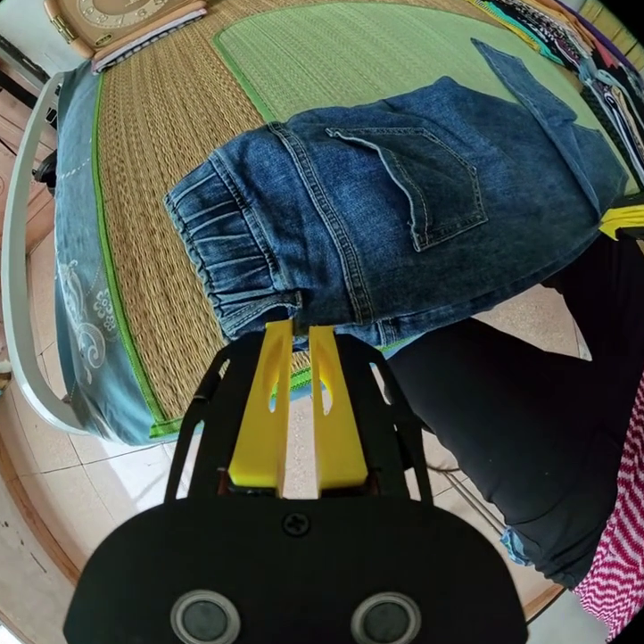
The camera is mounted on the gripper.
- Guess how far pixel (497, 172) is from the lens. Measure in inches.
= 9.1
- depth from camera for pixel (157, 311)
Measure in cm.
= 22.8
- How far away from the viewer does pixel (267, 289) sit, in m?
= 0.193
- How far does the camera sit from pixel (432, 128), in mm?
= 241
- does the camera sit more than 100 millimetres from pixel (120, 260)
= Yes
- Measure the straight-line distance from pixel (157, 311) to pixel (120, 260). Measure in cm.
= 8.7
